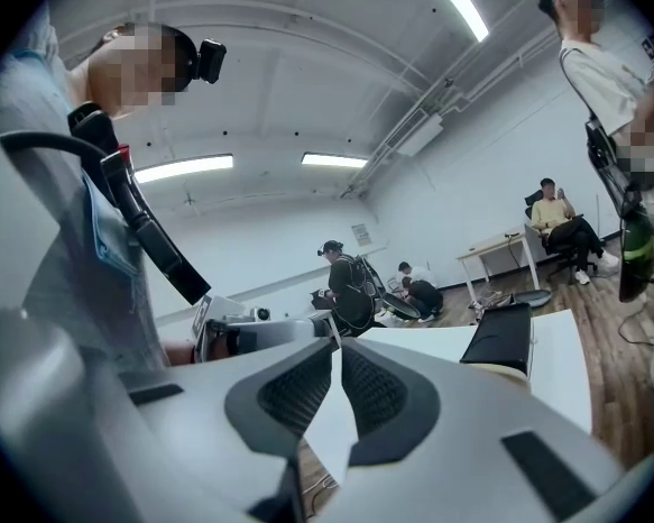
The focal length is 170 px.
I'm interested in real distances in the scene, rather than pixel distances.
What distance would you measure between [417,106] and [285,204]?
9.527 ft

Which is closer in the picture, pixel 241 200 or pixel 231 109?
pixel 231 109

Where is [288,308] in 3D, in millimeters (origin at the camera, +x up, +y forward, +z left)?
(-828, 2945, 677)

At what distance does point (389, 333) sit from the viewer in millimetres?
766

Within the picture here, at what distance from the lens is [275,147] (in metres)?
2.260

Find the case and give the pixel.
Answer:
(499, 336)

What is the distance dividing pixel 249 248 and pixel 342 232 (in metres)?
1.992

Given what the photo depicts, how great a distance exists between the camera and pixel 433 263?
10.535ft

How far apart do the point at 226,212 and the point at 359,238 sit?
2.882m

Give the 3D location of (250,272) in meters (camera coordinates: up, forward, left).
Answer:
(-0.190, 2.804, 1.313)

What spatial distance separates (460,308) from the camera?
82.69 inches

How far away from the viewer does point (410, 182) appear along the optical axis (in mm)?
3152

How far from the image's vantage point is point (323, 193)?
3597 mm

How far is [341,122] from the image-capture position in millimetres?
2185

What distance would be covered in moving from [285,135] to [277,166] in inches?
23.91

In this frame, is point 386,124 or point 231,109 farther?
point 386,124

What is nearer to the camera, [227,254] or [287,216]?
[227,254]

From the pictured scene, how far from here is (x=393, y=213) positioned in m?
3.764
